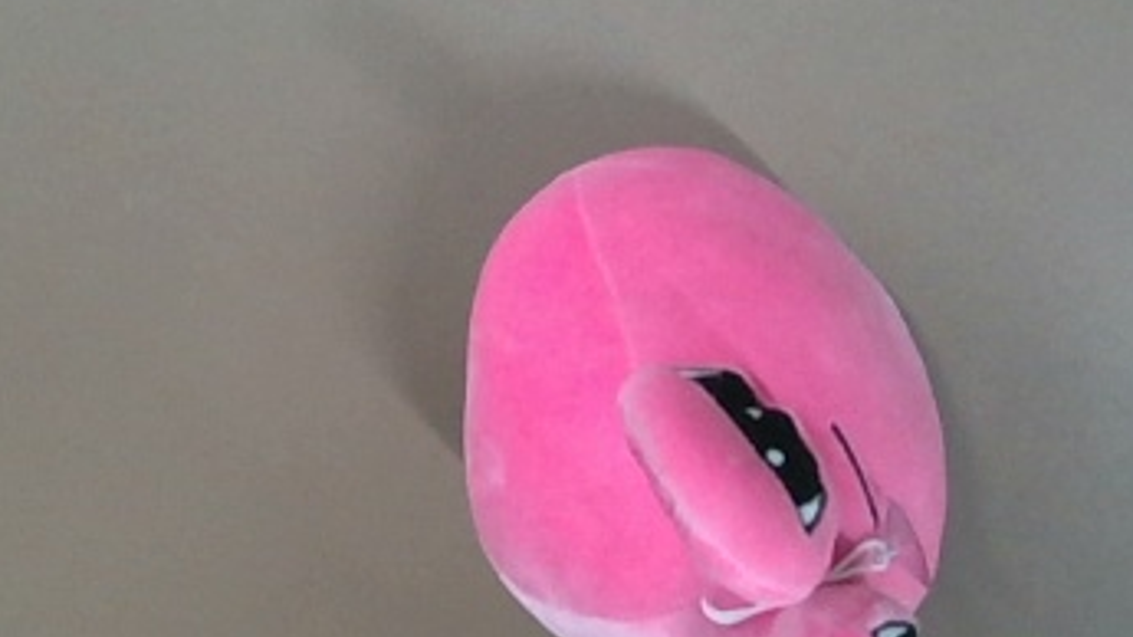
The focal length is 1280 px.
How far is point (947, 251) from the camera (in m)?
0.432
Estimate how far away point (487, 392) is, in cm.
37.6
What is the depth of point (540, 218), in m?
0.382
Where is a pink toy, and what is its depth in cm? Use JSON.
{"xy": [704, 431], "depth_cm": 28.0}
